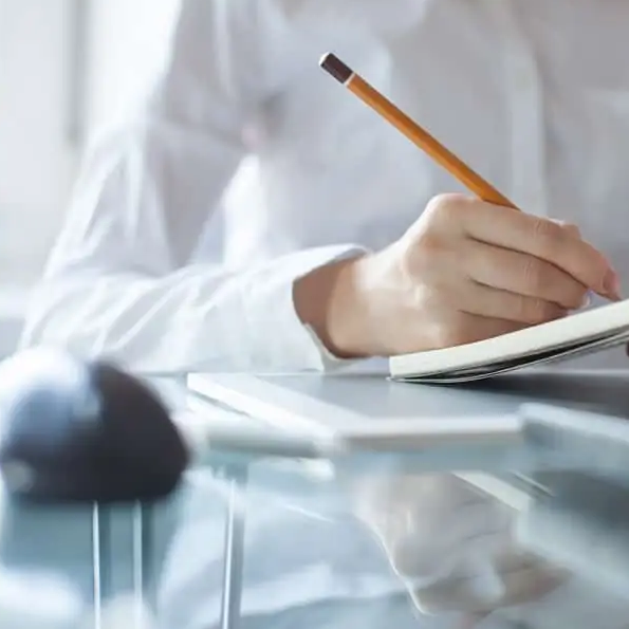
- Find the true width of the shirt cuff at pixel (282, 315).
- 58 millimeters
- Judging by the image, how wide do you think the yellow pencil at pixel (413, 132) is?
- 6 millimeters
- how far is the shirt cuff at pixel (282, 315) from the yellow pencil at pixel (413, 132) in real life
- 119 millimeters
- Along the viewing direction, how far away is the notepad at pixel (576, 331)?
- 628 millimeters
